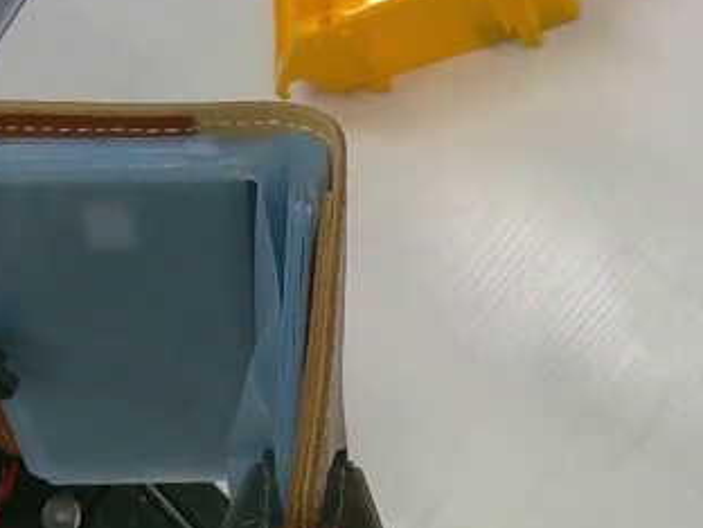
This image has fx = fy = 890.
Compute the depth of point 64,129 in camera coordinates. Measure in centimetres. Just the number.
15.2
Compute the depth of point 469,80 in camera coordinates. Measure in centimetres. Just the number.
50.5
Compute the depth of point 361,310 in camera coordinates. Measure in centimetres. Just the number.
49.2
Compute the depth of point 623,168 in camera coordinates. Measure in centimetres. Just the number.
45.2
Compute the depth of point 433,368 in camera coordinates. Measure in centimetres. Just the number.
46.3
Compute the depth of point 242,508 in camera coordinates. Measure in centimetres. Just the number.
11.3
